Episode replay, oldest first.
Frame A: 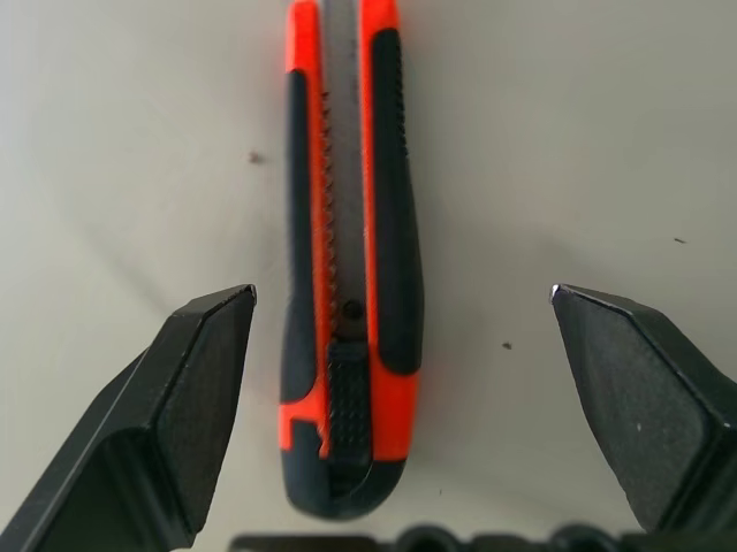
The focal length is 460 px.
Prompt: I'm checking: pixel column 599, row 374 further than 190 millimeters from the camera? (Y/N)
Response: N.

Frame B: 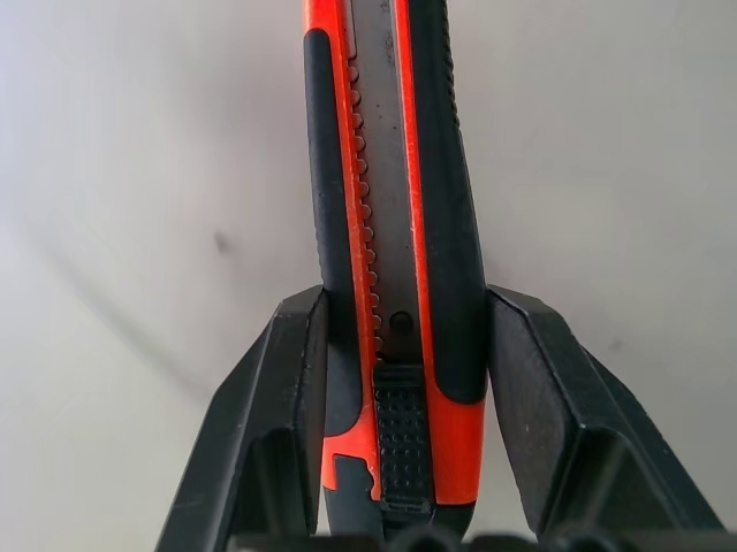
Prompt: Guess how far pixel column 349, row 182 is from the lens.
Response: 91 millimeters.

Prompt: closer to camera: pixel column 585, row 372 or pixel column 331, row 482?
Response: Pixel column 585, row 372.

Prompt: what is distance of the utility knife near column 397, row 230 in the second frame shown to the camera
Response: 90 millimeters.

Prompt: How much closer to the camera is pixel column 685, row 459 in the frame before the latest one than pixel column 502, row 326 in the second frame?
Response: 21 millimeters.

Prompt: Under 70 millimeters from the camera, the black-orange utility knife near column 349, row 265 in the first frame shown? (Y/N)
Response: N.

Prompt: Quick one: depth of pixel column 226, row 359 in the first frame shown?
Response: 82 millimeters.

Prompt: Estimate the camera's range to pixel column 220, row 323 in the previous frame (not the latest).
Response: 80 millimeters.

